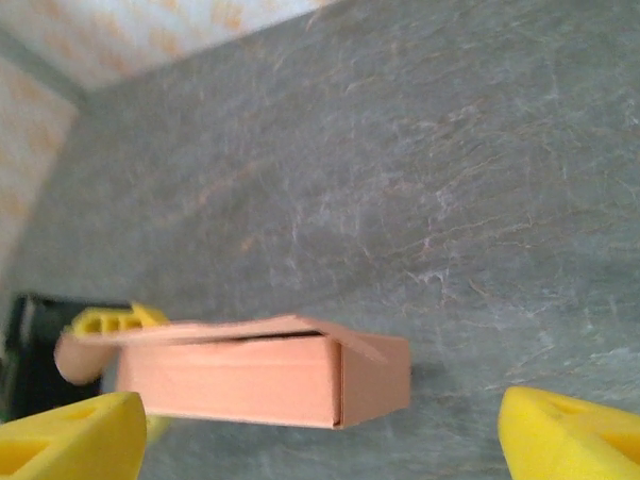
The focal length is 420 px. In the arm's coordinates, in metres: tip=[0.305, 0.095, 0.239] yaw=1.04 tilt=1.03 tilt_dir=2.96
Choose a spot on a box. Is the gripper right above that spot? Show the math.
Box: at (285, 369)
Where the gripper would land: (490, 448)
Error right in the image ≈ -0.059 m
Error up in the image ≈ 0.029 m
Image right, in the arm's axes = (cos(yaw), sin(yaw)) = (cos(1.04), sin(1.04)) = (0.506, 0.862)
Image up, in the arm's axes = (-sin(yaw), cos(yaw)) = (-0.862, 0.506)
Move = error right * image right + error up * image up = -0.059 * (0.506, 0.862) + 0.029 * (-0.862, 0.506) = (-0.055, -0.036) m
Goal = tip + move = (0.305, 0.095) + (-0.055, -0.036) = (0.250, 0.059) m
Length of the move = sqrt((-0.055)^2 + (-0.036)^2) = 0.066 m
Lined up (within 0.02 m)? 0.066 >= 0.02, so no
